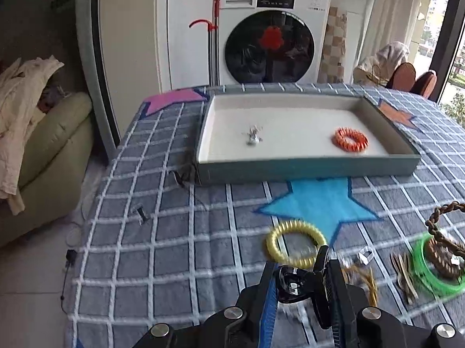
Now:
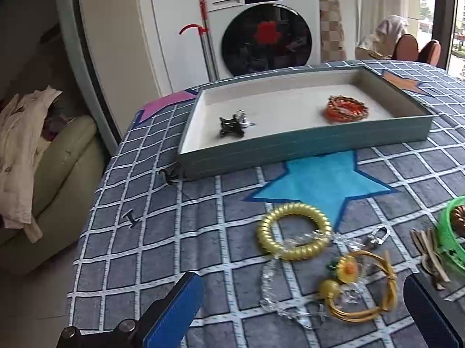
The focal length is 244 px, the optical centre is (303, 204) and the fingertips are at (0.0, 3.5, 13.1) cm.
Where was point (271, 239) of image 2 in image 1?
[278, 250]
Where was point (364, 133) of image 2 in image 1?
[360, 165]
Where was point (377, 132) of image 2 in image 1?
[371, 166]
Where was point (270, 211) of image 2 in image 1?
[276, 225]
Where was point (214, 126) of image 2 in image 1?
[227, 137]
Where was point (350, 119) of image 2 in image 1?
[351, 151]
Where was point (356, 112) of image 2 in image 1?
[356, 145]
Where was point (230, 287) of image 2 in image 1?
[242, 287]
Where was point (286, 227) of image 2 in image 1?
[290, 241]
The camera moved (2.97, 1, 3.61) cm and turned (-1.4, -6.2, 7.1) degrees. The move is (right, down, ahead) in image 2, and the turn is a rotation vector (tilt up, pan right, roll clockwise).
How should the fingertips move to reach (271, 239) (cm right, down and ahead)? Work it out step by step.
Same point in image 1: (278, 250)
Lens distortion: small
With the camera's turn undone = (278, 250) rotated by (1.4, 6.2, -7.1) degrees = (310, 245)
Shift in x = 310 − 271 = 39 px
Pixels from centre = 310 − 303 = 7 px
Depth = (focal length × move right − pixels from centre × move ahead) ÷ shift = (244 × 2.97 − 7 × 3.61) ÷ 39 = (724.68 − 25.27) ÷ 39 = 699.41 ÷ 39 = 17.9 cm
Right of the camera = (x − centre x) × depth ÷ focal length = (271 − 303) × 17.9 ÷ 244 = -2.3 cm
Down from the camera = (y − centre y) × depth ÷ focal length = (239 − 204) × 17.9 ÷ 244 = 2.6 cm
Offset = (right, down, depth) − fingertips = (-2.3, 2.6, 17.9) − (0.0, 3.5, 13.1) = (-2.3, -0.9, 4.8) cm
Between the fingers? no
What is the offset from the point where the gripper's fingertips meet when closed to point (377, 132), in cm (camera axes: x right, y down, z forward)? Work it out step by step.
Same point in image 1: (371, 166)
Lens distortion: too large to triangulate
Estimated depth ≈ 24.9 cm
Right of the camera ≈ 8.1 cm
Down from the camera ≈ -7.9 cm
Offset = (right, down, depth) − fingertips = (8.1, -7.9, 24.9) − (0.0, 3.5, 13.1) = (8.1, -11.4, 11.8) cm
Between the fingers? no
